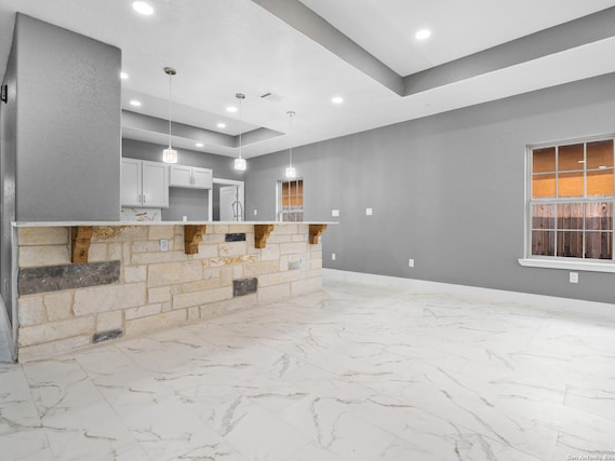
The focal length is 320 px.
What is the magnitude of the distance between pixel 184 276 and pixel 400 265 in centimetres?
353

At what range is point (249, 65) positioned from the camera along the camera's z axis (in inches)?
138

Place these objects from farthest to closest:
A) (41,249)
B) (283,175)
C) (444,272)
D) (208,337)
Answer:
(283,175), (444,272), (208,337), (41,249)

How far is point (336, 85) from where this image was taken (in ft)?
13.0

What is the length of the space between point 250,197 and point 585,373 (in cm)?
695

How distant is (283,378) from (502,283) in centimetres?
360

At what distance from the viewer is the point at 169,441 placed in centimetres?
150

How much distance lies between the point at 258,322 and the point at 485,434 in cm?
222

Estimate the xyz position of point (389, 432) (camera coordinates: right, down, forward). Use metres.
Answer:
(0.40, 0.98, 1.55)

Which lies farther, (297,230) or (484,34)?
(297,230)

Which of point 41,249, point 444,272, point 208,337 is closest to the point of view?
point 41,249

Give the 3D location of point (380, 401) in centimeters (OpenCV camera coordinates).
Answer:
(42, 97, 182)

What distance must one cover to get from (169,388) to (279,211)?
572cm

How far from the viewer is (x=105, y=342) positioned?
271 centimetres

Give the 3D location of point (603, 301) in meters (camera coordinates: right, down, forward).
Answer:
(3.39, 0.82, 3.63)

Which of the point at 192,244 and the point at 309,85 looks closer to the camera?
the point at 192,244

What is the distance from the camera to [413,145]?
5218 millimetres

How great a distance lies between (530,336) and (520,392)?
126 cm

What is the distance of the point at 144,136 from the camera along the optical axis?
6.09 m

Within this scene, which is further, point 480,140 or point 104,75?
point 480,140

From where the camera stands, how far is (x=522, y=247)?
4198 mm

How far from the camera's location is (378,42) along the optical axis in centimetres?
349

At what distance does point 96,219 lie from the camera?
10.2 ft
